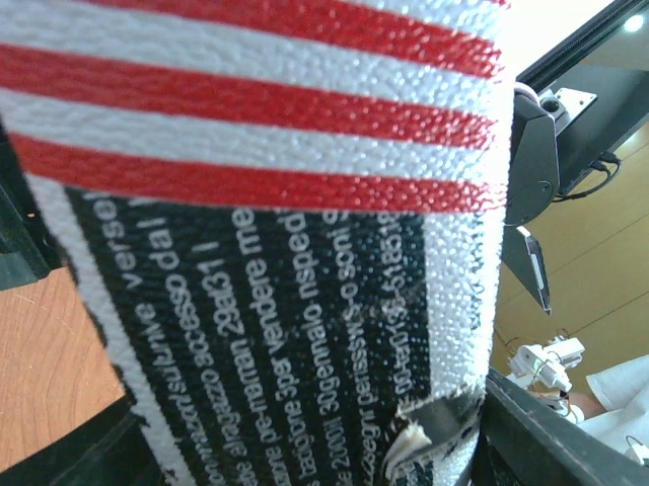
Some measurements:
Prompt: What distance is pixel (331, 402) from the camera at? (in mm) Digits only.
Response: 64

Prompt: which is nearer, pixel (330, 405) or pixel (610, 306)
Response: pixel (330, 405)

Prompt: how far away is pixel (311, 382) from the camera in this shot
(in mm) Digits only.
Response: 63

